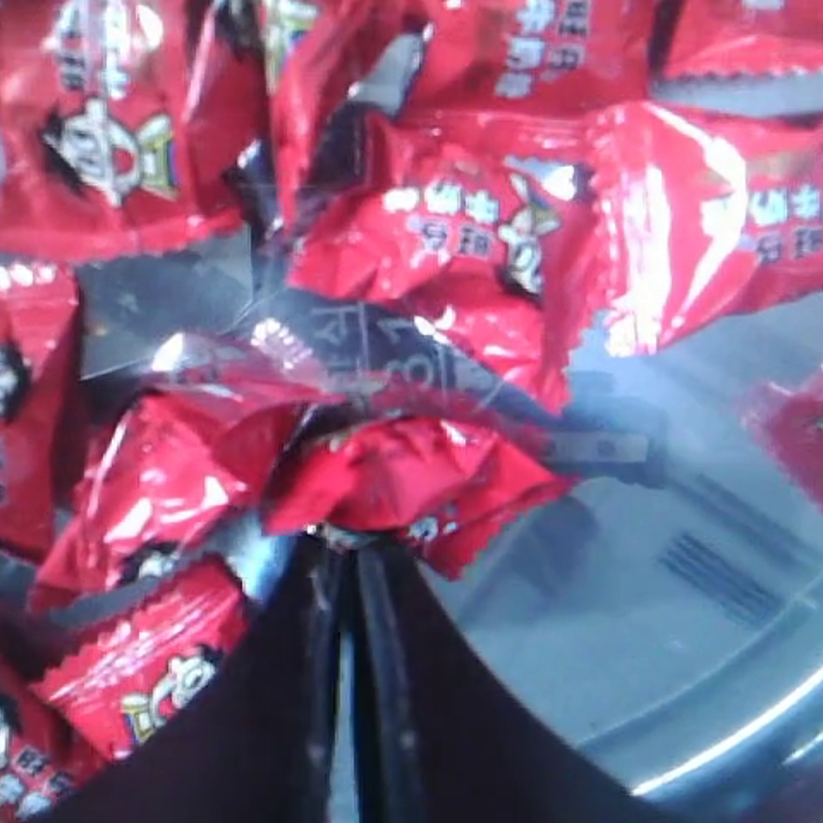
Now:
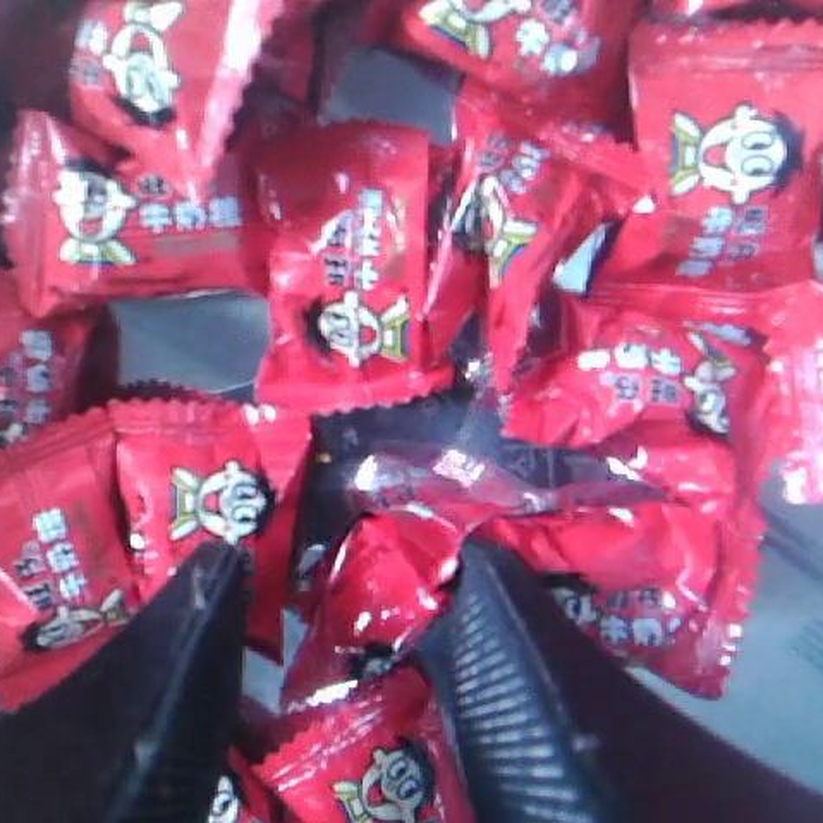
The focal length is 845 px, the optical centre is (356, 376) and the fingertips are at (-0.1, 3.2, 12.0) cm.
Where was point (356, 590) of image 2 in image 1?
[134, 479]
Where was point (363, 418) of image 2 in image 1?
[140, 278]
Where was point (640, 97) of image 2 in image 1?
out of view
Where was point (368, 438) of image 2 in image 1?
[152, 306]
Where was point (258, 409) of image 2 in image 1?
[9, 270]
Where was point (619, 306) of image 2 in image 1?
[436, 137]
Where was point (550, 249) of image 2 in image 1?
[336, 42]
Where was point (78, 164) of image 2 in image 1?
out of view
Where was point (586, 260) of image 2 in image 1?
[400, 80]
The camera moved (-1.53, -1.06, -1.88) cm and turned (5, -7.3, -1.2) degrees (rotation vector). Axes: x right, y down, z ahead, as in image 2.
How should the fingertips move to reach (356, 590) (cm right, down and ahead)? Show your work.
Match in image 1: (134, 479)
Lens distortion: small
Corrected for the turn = (134, 479) rotated by (-5, 7.3, 1.2) degrees = (241, 548)
Disparity in x = 241 - 356 = -115 px
Pixels from centre = 241 - 356 = -115 px
Depth = (focal length × move right - pixels from centre × move ahead) / disparity = (845 × (-1.53) - (-115) × (-1.88)) / (-115) = (-1292.85 - 216.2) / (-115) = -1509.05 / (-115) = 13.1 cm
Right of the camera = (x - centre x) × depth / focal length = (356 - 356) × 13.1 / 845 = 0.0 cm
Down from the camera = (y - centre y) × depth / focal length = (590 - 376) × 13.1 / 845 = 3.3 cm
Offset = (right, down, depth) - fingertips = (0.0, 3.3, 13.1) - (-0.1, 3.2, 12.0) = (0.1, 0.1, 1.1) cm
Is that point where the fingertips would close? maybe
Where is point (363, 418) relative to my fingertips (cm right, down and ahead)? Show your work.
Match in image 1: (140, 278)
Lens distortion: small
Corrected for the turn = (140, 278) rotated by (-5, 7.3, 1.2) degrees = (254, 350)
Disparity in x = 254 - 363 = -109 px
Pixels from centre = 254 - 356 = -102 px
Depth = (focal length × move right - pixels from centre × move ahead) / disparity = (845 × (-1.53) - (-102) × (-1.88)) / (-109) = (-1292.85 - 191.76) / (-109) = -1484.61 / (-109) = 13.6 cm
Right of the camera = (x - centre x) × depth / focal length = (363 - 356) × 13.6 / 845 = 0.1 cm
Down from the camera = (y - centre y) × depth / focal length = (418 - 376) × 13.6 / 845 = 0.7 cm
Offset = (right, down, depth) - fingertips = (0.1, 0.7, 13.6) - (-0.1, 3.2, 12.0) = (0.2, -2.5, 1.6) cm
Is that point where the fingertips would close? no
